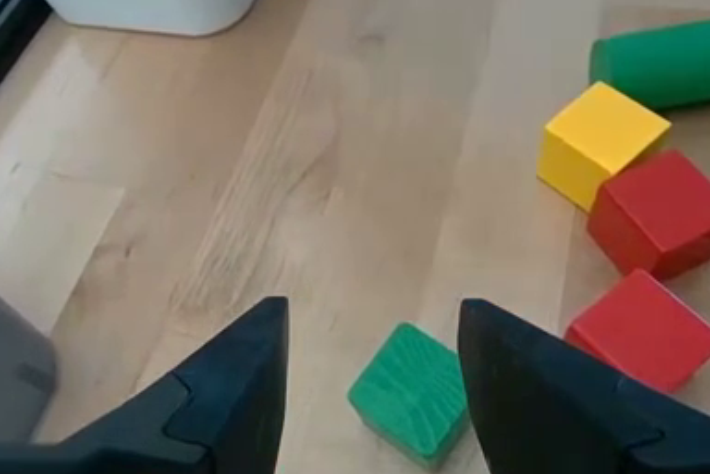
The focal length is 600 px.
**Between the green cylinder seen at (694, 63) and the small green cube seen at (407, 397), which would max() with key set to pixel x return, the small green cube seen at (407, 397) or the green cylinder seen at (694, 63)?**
the green cylinder

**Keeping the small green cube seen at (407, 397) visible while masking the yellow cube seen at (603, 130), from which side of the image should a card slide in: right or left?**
right

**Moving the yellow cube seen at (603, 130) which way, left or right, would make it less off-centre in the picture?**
left

